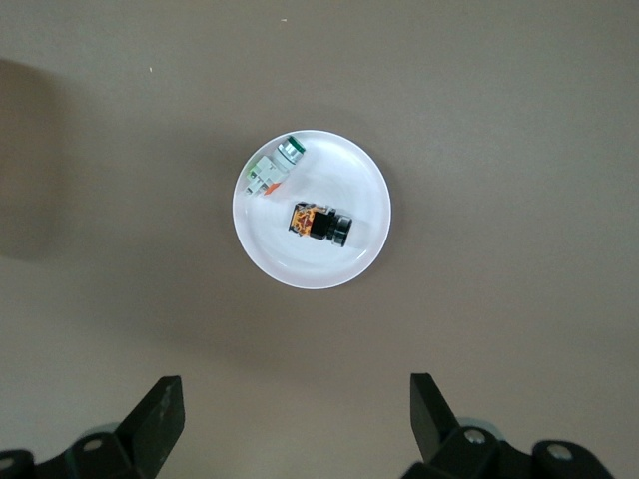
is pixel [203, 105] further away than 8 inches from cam Yes
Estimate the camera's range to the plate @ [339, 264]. 18.2 inches
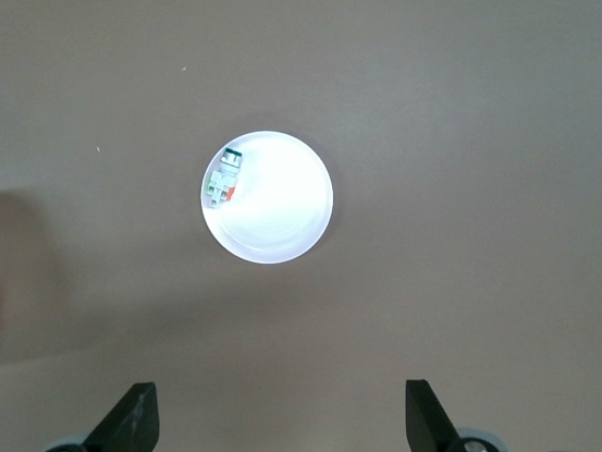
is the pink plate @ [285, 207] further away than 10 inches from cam Yes
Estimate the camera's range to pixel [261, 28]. 22.7 inches
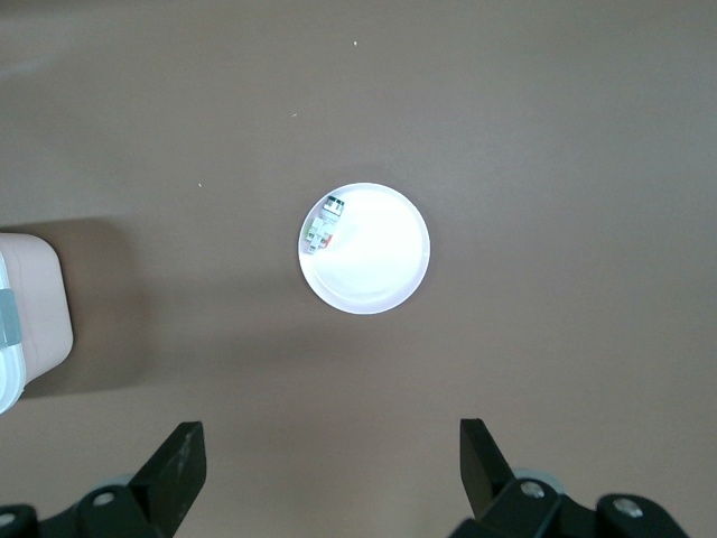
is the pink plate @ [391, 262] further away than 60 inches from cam No
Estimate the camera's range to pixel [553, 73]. 23.5 inches
